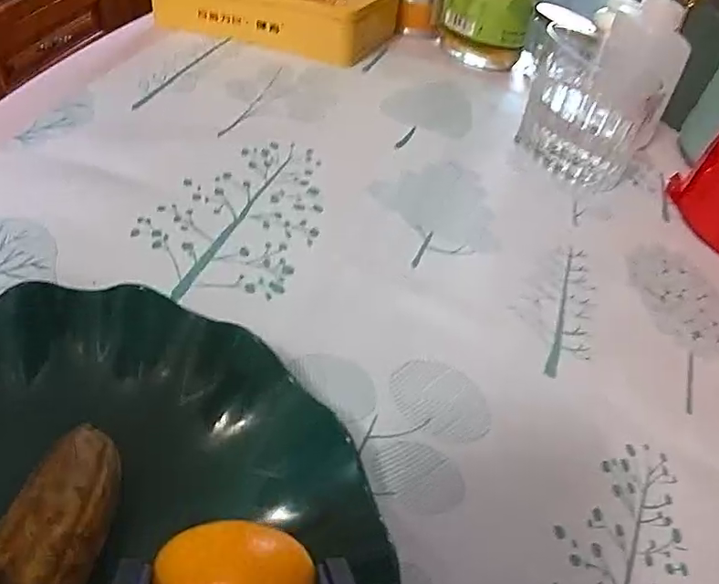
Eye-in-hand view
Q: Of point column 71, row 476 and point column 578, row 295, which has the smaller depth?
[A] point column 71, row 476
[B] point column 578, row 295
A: A
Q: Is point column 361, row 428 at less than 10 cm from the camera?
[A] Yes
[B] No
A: B
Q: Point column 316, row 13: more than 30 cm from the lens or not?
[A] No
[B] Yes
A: B
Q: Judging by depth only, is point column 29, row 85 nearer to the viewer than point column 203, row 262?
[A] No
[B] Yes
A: A
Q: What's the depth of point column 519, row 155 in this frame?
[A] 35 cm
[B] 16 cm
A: A
